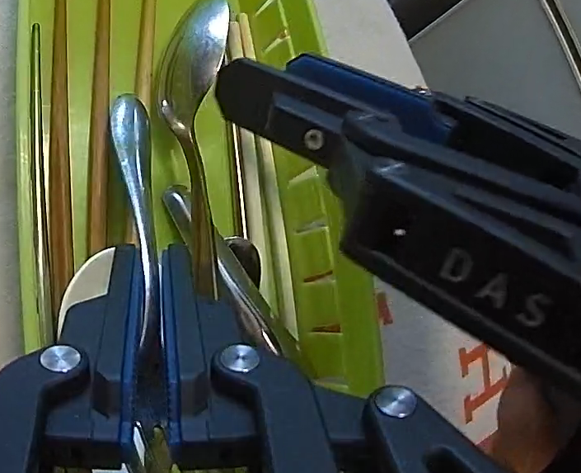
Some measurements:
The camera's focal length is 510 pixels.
Query: As seen in the photo, which lies farther from the camera: pixel (298, 152) or pixel (122, 393)?
Result: pixel (298, 152)
Query: As seen in the photo, which lies farther from the camera: pixel (510, 267) or pixel (464, 422)?
Result: pixel (464, 422)
Query: As seen in the photo, which lies farther from the camera: pixel (86, 159) or pixel (30, 162)?
Result: pixel (86, 159)
Query: Estimate depth: pixel (217, 46). Measure in mm. Just the number.
Result: 181
Query: How far do you reckon pixel (217, 46) is from pixel (464, 422)? Measure in mm. Just the number.
Result: 240
